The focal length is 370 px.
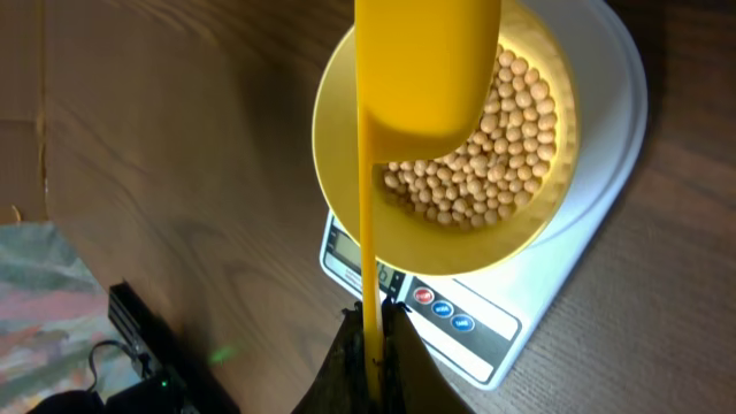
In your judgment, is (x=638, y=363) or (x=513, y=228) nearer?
(x=513, y=228)

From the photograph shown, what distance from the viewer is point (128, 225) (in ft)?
1.754

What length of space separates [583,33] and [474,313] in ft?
0.496

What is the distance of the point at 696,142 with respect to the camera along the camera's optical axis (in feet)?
0.545

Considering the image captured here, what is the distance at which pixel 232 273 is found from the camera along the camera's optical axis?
39.3cm

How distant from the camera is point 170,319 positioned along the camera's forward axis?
0.492 meters

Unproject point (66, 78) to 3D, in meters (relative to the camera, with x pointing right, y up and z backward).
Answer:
(-0.486, 0.206, -0.602)

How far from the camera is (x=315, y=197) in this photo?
0.309 meters

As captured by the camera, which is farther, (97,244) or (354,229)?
(97,244)

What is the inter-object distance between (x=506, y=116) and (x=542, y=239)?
0.203ft

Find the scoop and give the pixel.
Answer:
(426, 58)

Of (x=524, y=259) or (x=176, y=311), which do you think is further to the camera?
(x=176, y=311)

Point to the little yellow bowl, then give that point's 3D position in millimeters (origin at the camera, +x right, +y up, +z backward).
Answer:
[461, 248], at (45, -20, -173)

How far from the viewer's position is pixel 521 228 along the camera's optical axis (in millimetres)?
152

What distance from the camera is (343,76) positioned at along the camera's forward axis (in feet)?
0.594

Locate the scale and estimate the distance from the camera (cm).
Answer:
(531, 282), 19.4 cm

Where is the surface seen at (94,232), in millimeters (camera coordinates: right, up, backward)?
(-448, -46, -615)

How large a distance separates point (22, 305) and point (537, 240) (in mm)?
1080

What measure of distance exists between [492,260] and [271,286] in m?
0.260

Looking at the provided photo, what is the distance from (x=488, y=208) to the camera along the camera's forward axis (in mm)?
182
